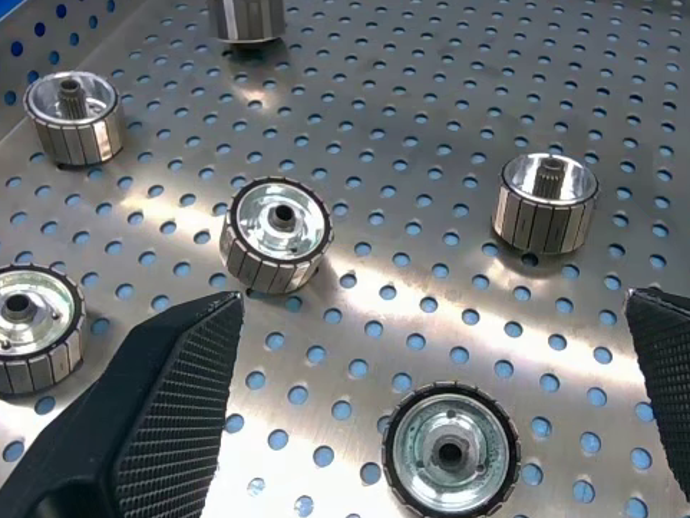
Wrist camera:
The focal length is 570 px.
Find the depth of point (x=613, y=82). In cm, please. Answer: 29.0 cm.
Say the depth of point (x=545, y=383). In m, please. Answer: 0.201 m.
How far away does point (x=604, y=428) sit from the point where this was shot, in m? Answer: 0.190 m.
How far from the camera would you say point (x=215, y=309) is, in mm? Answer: 91 mm.
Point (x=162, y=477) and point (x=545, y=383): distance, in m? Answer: 0.163 m.
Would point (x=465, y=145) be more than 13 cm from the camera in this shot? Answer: Yes.
